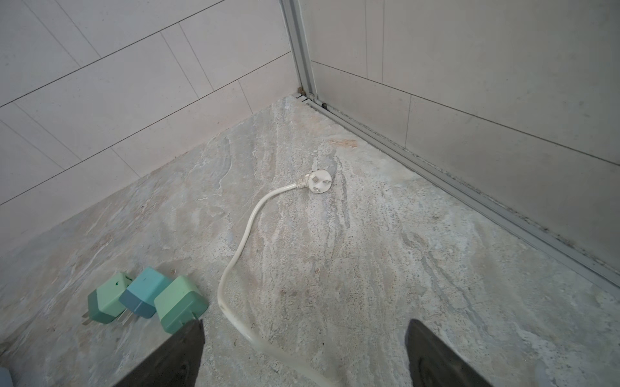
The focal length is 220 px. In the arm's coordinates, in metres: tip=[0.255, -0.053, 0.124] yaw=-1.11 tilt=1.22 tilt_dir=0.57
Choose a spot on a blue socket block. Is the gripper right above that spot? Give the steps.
Blue socket block: pixel (139, 296)
Spot straight below the gripper: (338, 374)
Error right in the image: about -0.220 m
Error up in the image: about 0.076 m
Image right, in the arm's axes = (cos(yaw), sin(yaw)) = (cos(-1.11), sin(-1.11)) = (0.445, -0.896)
Image up, in the arm's axes = (-sin(yaw), cos(yaw)) = (0.896, 0.445)
Move = error right * image right + error up * image up = -0.220 * (0.445, -0.896) + 0.076 * (0.896, 0.445) = (-0.030, 0.231) m
Target = tip + move = (0.255, -0.053) + (-0.030, 0.231) = (0.225, 0.178) m
Distance to move = sqrt((-0.030)^2 + 0.231^2) = 0.233 m
Lined up (within 0.02 m)? 0.233 >= 0.02, so no
